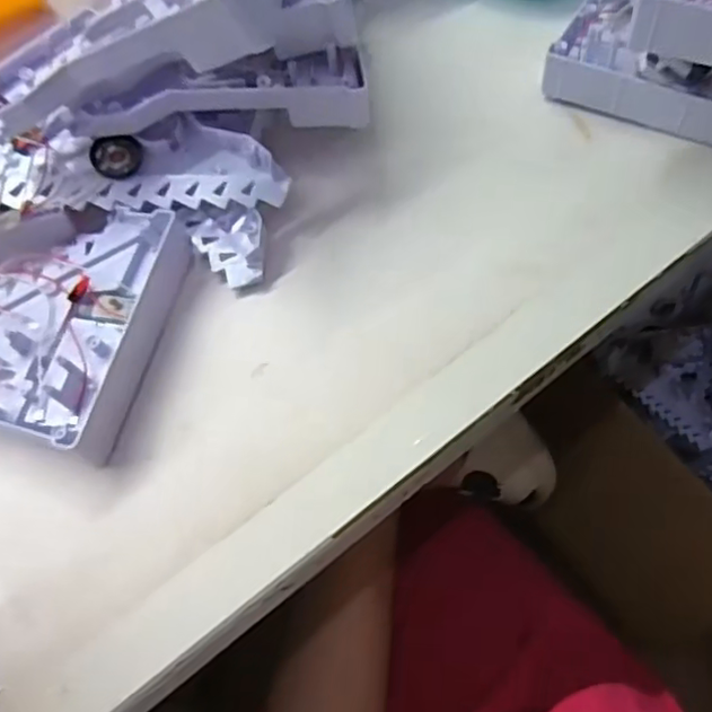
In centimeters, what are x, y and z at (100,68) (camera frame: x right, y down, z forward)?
(-11.6, -13.2, 36.2)

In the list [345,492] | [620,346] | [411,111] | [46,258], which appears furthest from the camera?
[620,346]

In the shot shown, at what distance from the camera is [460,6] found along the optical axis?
485mm

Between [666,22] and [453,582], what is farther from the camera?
[453,582]

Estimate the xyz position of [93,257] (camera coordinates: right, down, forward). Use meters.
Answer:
(-0.134, -0.048, 0.388)

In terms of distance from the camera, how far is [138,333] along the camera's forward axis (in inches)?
14.03

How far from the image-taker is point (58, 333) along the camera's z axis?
1.208ft

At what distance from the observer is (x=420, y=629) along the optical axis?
496 mm

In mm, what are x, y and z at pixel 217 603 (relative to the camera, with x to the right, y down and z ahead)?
(-62, 114, 304)

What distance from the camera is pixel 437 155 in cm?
42.6

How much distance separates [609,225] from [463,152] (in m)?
0.10

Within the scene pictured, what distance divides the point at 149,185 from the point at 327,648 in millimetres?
328

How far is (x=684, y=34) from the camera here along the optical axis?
351 millimetres

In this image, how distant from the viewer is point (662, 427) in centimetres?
71.3

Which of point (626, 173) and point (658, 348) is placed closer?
point (626, 173)

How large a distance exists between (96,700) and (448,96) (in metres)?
0.39

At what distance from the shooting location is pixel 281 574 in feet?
1.01

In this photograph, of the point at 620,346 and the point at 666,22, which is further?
the point at 620,346

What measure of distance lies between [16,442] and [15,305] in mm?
73

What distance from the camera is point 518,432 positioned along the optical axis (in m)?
0.57

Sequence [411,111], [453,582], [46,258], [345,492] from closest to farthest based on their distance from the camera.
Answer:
[345,492] → [46,258] → [411,111] → [453,582]

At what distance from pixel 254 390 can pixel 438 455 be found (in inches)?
3.99

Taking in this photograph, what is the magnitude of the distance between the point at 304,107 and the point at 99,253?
0.443 ft
